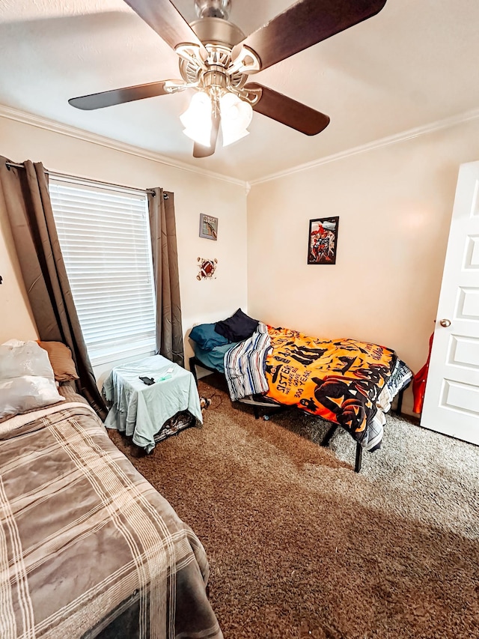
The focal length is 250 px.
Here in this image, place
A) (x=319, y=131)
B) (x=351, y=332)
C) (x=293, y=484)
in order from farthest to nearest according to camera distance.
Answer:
1. (x=351, y=332)
2. (x=293, y=484)
3. (x=319, y=131)

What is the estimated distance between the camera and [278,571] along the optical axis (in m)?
1.21

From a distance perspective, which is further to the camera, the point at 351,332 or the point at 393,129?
the point at 351,332

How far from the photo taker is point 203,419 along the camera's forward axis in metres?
2.39

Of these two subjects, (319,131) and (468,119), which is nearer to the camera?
(319,131)

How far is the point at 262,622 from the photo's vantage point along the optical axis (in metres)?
1.04

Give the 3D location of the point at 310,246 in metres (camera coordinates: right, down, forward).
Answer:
(0.80, -0.81, 2.84)

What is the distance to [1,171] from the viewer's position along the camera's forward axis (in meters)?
1.71

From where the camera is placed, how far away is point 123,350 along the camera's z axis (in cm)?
254

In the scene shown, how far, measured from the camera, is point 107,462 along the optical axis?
1131 millimetres

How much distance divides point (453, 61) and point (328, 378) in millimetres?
1964

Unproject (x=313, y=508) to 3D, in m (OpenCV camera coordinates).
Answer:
(0.44, 1.12, 1.51)

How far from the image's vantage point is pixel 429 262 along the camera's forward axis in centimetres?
215

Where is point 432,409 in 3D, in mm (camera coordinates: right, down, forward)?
(1631, 757, 2145)

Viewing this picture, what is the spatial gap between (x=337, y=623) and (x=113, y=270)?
2.68 m

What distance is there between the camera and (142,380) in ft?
6.68

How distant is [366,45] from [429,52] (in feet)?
1.17

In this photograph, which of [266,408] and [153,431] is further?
[266,408]

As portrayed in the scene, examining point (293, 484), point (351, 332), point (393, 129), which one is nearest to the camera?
point (293, 484)

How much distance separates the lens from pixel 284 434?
2162 millimetres

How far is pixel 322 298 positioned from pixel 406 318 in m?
0.82

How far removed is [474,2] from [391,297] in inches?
70.6

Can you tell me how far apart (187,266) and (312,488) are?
2.35 metres
